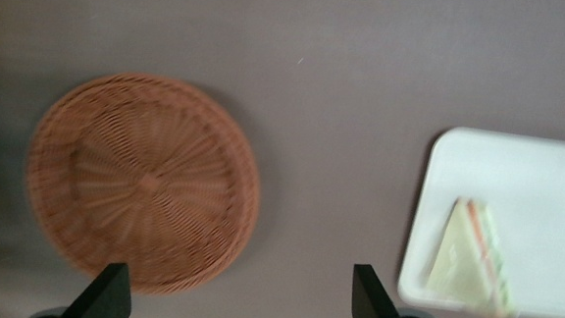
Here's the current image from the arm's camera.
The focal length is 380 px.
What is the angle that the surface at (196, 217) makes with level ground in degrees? 1°
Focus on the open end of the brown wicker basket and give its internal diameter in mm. 272 millimeters
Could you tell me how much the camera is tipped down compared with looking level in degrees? 74°
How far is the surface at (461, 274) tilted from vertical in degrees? 63°
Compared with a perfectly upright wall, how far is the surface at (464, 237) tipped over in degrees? 87°
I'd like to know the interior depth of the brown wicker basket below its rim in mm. 45 millimeters
